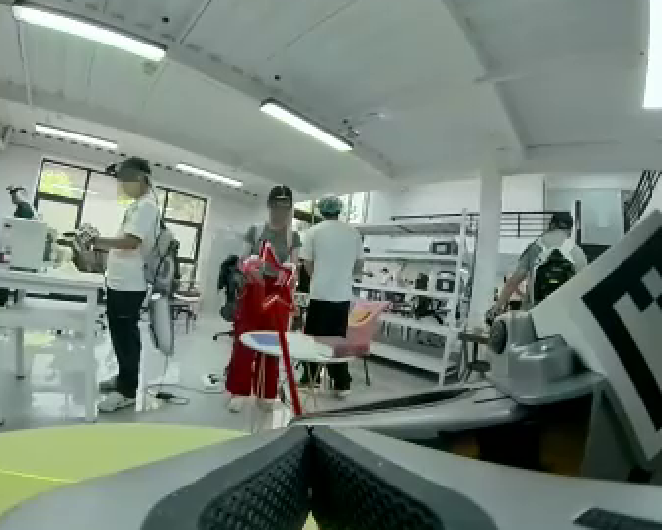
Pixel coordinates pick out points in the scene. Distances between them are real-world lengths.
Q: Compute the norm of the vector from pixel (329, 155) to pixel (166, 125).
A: about 2.55 m
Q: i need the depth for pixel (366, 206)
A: about 6.88 m
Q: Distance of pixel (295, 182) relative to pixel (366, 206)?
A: about 1.93 m
